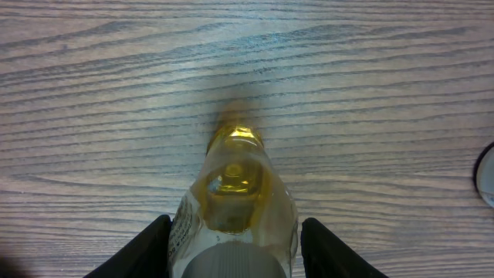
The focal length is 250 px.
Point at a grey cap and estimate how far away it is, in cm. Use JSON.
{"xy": [232, 259], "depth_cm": 6.2}
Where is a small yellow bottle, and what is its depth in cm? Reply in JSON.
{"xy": [235, 222], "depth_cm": 7.2}
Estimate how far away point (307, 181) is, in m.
0.211
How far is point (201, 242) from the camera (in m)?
0.069
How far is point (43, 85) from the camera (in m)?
0.190
